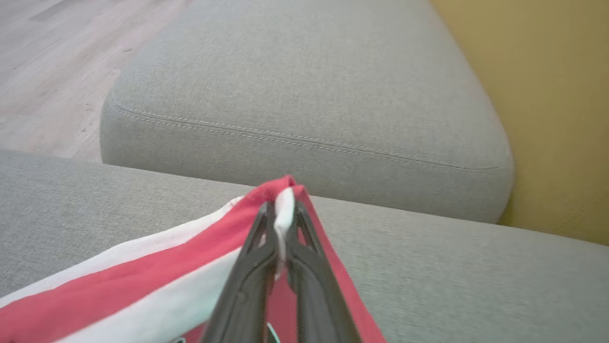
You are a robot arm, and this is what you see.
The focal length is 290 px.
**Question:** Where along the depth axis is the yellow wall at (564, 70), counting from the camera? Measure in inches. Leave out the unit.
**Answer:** 14.6

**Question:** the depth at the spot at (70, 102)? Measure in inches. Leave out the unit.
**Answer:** 32.2

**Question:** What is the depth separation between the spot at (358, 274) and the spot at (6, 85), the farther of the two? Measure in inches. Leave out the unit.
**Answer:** 25.5

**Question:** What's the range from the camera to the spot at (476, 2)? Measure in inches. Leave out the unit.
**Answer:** 24.0

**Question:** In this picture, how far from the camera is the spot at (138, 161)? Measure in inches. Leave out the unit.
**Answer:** 13.5

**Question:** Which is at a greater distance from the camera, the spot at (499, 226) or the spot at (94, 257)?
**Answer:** spot at (499, 226)

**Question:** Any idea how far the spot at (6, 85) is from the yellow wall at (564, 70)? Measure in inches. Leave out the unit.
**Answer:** 54.2

